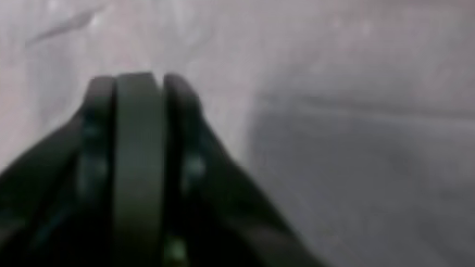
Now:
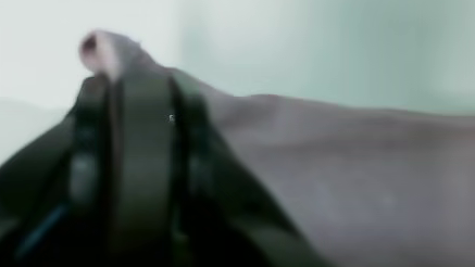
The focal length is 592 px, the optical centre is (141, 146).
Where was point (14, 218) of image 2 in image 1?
on the gripper
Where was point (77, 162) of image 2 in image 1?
on the gripper
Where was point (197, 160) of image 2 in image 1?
on the gripper
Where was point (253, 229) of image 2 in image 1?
on the gripper
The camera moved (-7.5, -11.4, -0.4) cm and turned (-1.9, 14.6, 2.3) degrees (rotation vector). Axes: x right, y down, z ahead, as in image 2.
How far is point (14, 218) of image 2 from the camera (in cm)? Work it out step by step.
Match in image 1: it moves with the camera, so can't triangulate
Depth by eye: about 8.3 cm
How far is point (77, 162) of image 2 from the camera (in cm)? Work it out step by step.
Match in image 1: it moves with the camera, so can't triangulate
Depth by eye: about 9.5 cm
